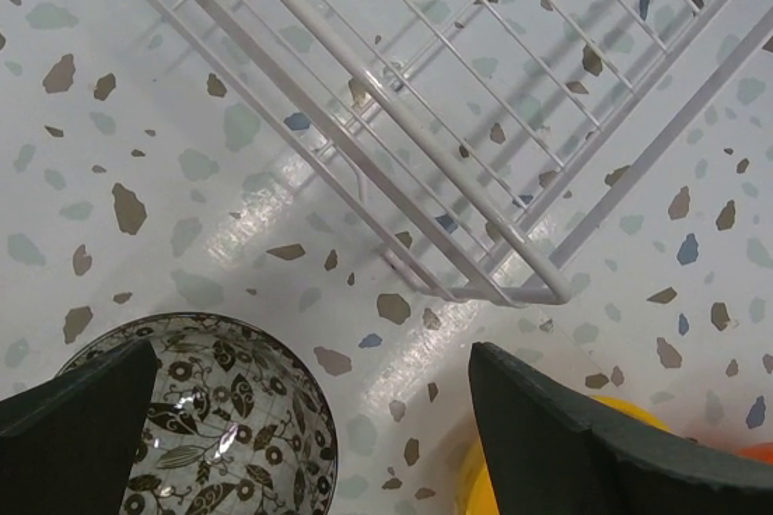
Counting pixel columns from the left edge, does the grey-patterned bowl @ (227, 498) come before the middle column? Answer: yes
Would shoving the grey-patterned bowl @ (227, 498) leftward bring it closer to the middle of the picture? Answer: no
